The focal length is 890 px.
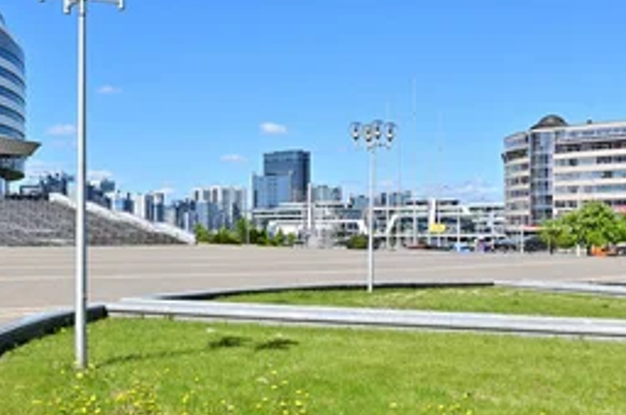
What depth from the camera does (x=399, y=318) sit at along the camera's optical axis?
15.0 meters

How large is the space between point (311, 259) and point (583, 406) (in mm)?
42713

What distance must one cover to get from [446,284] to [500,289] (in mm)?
1475

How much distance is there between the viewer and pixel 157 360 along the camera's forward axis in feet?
36.4

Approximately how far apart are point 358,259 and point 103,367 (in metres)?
42.2

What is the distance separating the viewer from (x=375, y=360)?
11.5 m

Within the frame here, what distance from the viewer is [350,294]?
73.6ft

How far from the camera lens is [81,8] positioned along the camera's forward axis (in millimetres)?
11049

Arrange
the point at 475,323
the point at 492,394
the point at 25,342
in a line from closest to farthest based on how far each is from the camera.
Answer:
the point at 492,394, the point at 25,342, the point at 475,323

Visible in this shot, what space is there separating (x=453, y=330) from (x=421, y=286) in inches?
425

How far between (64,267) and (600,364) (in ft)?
90.9

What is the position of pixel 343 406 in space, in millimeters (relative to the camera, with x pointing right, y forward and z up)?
(266, 8390, -1861)

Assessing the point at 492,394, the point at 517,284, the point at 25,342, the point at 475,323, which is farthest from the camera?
the point at 517,284

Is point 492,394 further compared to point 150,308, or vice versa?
point 150,308

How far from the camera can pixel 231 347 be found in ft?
40.6

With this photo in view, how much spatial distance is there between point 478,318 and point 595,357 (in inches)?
111

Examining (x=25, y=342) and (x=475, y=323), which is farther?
(x=475, y=323)

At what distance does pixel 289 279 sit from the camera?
29402 millimetres

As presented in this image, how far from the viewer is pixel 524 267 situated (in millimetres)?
47152

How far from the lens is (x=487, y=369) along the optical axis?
429 inches

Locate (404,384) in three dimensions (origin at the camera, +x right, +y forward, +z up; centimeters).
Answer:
(94, 965, -188)

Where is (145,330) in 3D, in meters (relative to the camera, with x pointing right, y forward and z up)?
(-2.70, 14.05, -2.00)
